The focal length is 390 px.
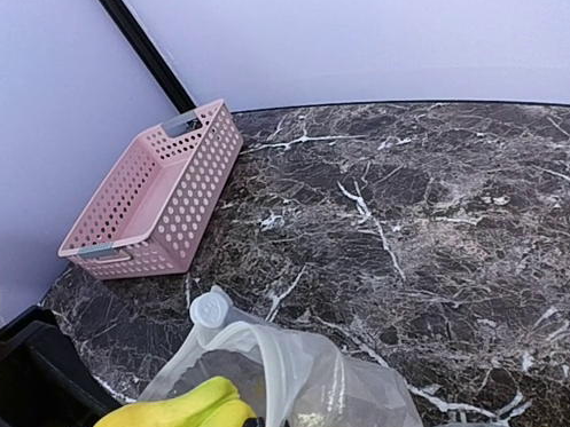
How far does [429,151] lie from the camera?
435mm

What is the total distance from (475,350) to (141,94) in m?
0.790

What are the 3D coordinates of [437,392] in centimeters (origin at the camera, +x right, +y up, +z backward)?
(11.3, -12.9, -25.2)

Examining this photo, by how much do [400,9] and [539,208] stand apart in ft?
1.006

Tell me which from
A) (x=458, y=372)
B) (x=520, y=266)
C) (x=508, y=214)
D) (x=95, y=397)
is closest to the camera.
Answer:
(x=95, y=397)

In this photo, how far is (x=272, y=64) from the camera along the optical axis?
0.651 metres

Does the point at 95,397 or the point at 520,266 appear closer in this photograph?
the point at 95,397

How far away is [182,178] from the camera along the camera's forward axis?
19.08 inches

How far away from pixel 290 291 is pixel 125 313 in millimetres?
240

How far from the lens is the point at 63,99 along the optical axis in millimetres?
657

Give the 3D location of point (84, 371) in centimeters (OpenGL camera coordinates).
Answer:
(-9.1, -7.1, -15.2)

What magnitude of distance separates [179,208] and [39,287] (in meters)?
0.411

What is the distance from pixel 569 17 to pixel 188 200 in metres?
0.519

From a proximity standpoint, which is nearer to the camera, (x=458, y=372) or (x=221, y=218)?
(x=458, y=372)

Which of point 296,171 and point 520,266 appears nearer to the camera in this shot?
point 520,266

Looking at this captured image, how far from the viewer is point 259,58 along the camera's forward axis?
25.81 inches

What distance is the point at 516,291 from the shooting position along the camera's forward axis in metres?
0.276

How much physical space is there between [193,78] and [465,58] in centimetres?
55.7

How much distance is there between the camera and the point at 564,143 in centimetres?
34.8

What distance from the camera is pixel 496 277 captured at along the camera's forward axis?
29.3 cm

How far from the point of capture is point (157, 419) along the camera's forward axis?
0.378ft

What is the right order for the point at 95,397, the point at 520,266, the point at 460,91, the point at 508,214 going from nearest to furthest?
the point at 95,397, the point at 520,266, the point at 508,214, the point at 460,91

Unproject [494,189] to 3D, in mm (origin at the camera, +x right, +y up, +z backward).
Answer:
(210, 26, -355)
